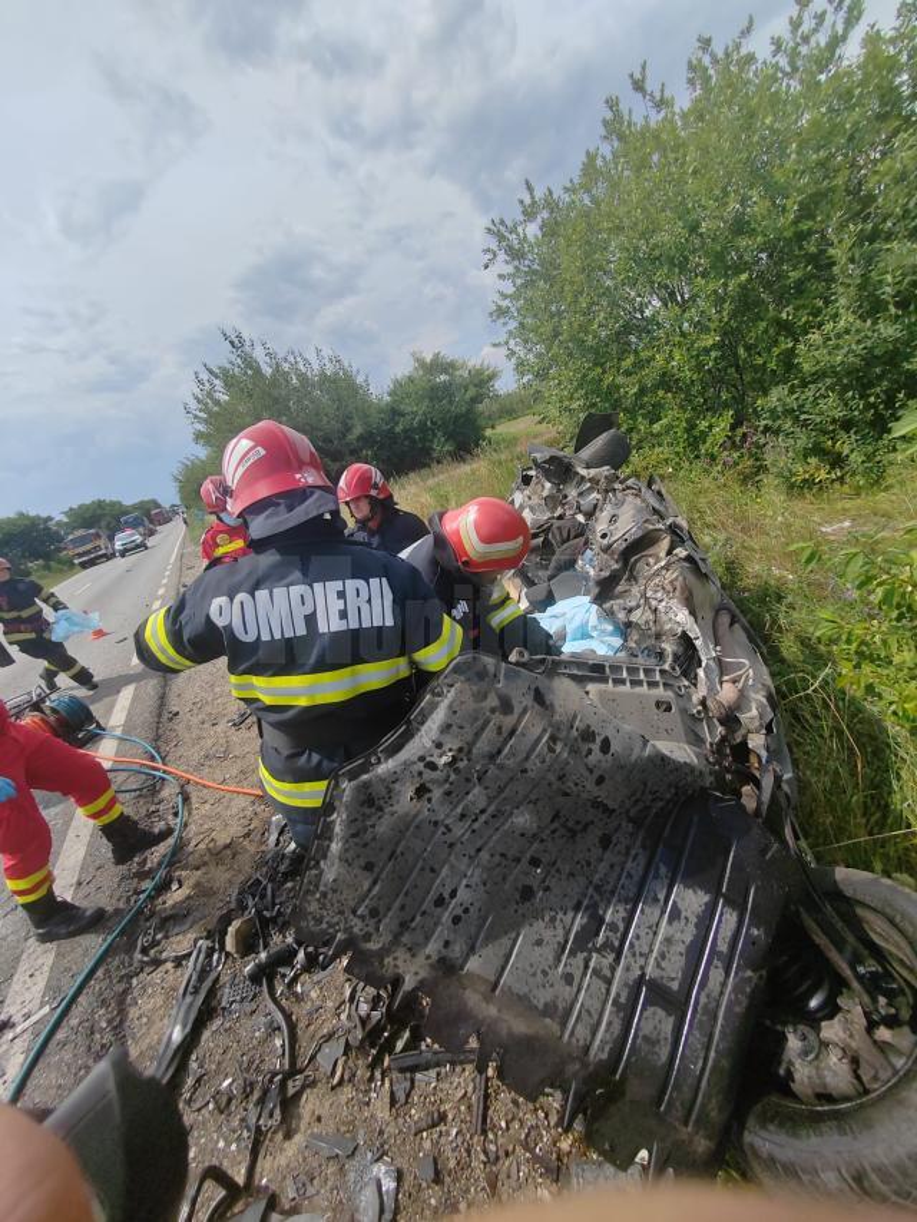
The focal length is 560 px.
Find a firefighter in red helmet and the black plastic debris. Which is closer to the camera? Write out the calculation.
Firefighter in red helmet: pixel (304, 623), depth ≈ 135.1 cm
Black plastic debris: pixel (558, 891), depth ≈ 99.6 cm
Compare the depths: 99.6 < 135.1
Closer: black plastic debris
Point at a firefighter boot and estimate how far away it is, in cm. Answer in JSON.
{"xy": [59, 919], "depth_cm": 198.9}
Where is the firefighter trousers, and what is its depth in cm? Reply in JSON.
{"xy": [55, 661], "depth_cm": 423.1}
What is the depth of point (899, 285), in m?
3.770
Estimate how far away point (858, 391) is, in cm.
410.7
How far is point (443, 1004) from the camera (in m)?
0.978
